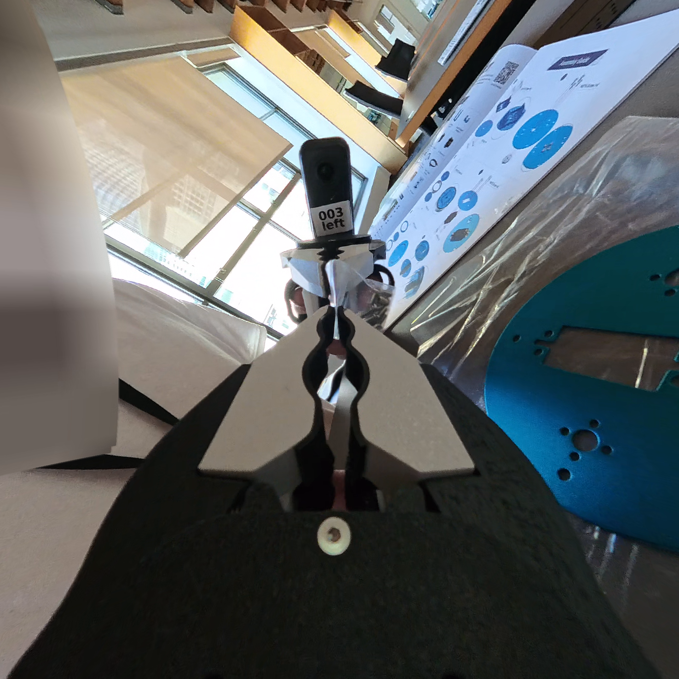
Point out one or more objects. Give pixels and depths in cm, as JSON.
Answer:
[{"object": "white instruction sheet", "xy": [514, 146], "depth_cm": 25.7}]

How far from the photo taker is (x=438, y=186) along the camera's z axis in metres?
0.364

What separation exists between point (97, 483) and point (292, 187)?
3.683 metres

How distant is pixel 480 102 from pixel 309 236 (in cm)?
298.3

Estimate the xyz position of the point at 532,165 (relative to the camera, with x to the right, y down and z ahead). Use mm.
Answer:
(149, -134, 220)

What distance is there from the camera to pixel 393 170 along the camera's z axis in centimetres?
441.5

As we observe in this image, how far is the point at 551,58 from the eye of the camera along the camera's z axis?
0.273 meters

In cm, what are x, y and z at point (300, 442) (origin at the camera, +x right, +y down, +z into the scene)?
(-1.0, 2.5, 6.9)

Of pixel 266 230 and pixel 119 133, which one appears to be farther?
pixel 266 230

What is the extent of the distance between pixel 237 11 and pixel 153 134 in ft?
8.923

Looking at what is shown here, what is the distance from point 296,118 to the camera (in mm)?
4136

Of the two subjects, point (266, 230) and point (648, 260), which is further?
point (266, 230)

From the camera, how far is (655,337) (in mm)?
104

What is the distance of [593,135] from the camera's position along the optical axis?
182 millimetres

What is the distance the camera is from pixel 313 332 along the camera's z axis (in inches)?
4.39

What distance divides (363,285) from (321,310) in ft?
0.121

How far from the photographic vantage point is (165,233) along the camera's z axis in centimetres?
190.6

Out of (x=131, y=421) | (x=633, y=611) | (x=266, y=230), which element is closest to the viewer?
(x=633, y=611)
